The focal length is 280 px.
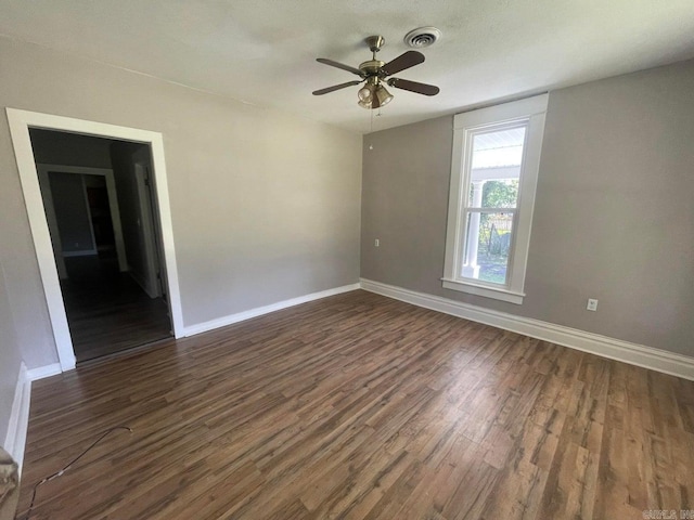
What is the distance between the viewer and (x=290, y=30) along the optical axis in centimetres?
188

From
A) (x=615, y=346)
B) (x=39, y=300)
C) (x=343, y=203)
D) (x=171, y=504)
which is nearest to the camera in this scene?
(x=171, y=504)

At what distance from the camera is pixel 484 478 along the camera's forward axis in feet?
4.91

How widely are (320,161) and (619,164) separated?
3.31 metres

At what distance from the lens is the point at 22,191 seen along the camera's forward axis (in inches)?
84.0

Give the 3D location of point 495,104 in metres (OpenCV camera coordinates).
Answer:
(1.69, -1.78, 3.17)

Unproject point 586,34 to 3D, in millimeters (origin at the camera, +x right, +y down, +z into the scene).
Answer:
(1629, -1540, 1893)

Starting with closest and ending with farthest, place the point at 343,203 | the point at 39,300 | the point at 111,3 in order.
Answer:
the point at 111,3
the point at 39,300
the point at 343,203

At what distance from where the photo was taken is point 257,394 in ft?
7.07

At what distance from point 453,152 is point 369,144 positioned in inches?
58.1

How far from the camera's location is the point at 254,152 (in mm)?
3359

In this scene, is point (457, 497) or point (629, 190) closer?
point (457, 497)

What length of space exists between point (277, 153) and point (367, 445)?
3293mm

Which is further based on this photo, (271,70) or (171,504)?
(271,70)

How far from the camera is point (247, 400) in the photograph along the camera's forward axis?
2.09 meters

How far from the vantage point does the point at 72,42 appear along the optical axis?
2.05 meters

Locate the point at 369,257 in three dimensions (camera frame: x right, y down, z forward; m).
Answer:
(0.39, -0.05, 4.82)

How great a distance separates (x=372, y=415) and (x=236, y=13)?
2.76m

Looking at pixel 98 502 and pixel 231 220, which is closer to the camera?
pixel 98 502

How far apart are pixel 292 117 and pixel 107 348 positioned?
3.33 m

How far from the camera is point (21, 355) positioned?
7.27ft

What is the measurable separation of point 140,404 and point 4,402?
0.67 metres

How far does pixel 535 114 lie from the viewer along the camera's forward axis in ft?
9.57
